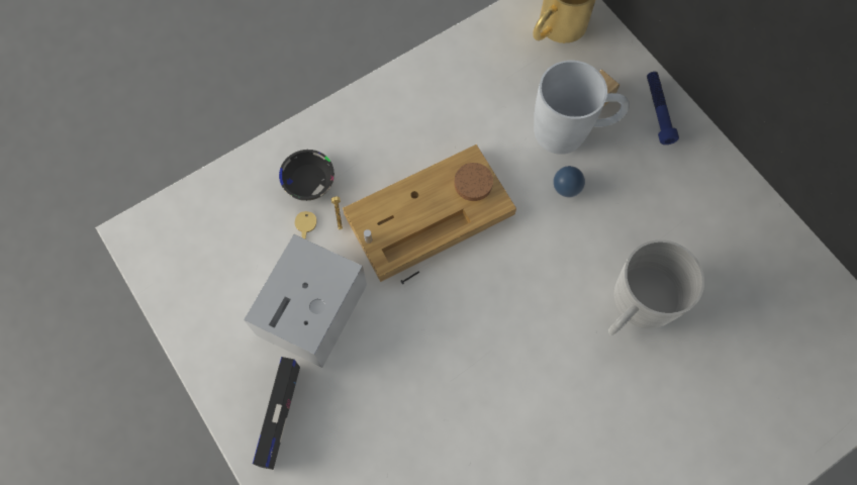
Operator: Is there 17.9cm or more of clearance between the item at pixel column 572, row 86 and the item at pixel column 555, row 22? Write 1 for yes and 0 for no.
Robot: 0
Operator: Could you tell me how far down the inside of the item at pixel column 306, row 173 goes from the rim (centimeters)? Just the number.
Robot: 1.9
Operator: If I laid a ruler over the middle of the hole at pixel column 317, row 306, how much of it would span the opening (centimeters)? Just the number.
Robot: 1.8
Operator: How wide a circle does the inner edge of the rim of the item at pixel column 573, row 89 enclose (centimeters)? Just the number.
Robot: 7.6
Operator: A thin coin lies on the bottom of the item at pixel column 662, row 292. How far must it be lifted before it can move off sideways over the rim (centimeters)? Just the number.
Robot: 7.4
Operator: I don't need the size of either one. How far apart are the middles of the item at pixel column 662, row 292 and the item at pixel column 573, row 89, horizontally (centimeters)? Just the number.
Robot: 24.5
